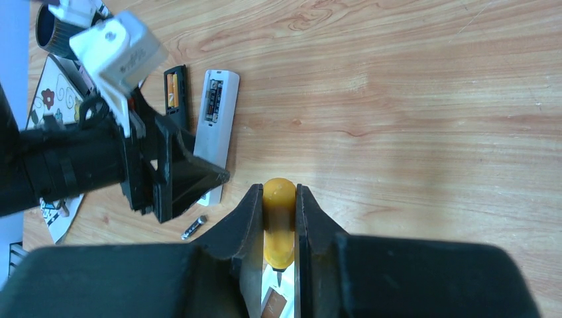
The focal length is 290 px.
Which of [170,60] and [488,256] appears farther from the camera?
[170,60]

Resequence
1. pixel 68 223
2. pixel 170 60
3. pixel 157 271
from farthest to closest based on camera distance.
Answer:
pixel 68 223 > pixel 170 60 > pixel 157 271

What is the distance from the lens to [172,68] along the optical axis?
1.187 feet

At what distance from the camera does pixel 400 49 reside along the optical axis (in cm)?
23.0

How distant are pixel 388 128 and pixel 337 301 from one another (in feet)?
0.714

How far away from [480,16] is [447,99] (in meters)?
0.061

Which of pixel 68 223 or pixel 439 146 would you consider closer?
pixel 439 146

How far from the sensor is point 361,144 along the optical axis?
245 millimetres

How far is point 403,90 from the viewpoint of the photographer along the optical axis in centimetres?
22.8

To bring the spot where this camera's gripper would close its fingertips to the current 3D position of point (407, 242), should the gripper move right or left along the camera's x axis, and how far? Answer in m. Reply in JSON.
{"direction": "right", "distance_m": 0.021}

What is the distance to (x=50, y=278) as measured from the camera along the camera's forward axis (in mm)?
32

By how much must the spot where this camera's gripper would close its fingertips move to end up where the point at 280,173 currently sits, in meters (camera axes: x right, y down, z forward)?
(0.008, -0.002, 0.138)

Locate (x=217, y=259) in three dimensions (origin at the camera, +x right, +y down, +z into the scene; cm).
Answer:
(-0.9, 1.5, 4.3)

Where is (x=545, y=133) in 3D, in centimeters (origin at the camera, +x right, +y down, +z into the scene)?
(17.4, -1.6, 18.3)

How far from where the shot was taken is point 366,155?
0.243 metres

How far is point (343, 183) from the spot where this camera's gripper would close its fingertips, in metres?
0.121

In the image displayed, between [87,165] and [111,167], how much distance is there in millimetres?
15

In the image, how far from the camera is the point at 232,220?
9.4 cm

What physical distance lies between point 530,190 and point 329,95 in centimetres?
16.2

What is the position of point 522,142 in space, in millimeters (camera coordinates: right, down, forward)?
(164, -10, 189)

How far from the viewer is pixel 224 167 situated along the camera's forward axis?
12.60 inches

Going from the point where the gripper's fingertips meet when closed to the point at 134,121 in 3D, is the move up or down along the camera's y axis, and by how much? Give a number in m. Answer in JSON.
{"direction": "up", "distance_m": 0.044}

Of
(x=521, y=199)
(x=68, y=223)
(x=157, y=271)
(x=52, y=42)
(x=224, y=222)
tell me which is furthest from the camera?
(x=68, y=223)

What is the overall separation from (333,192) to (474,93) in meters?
0.132

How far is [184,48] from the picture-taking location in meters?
0.366

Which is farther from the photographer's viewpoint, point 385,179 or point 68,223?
point 68,223

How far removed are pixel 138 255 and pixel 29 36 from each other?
87.2 cm
